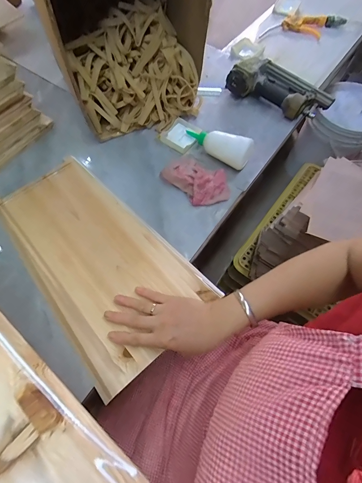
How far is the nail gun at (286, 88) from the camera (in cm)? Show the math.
Endpoints: (232, 68), (328, 108)
Real span ≈ 26.4 cm
Span in pixels = sqrt((328 - 232)^2 + (108 - 68)^2) = 104 px
Focal length ≈ 270 px
Depth = focal length * real span / span in pixels = 270 * 26.4 / 104 = 68.5 cm
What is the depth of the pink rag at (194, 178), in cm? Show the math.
Endpoints: (160, 175), (226, 176)
Real span ≈ 13.9 cm
Span in pixels = sqrt((226 - 160)^2 + (176 - 175)^2) = 66 px
Depth = focal length * real span / span in pixels = 270 * 13.9 / 66 = 56.9 cm
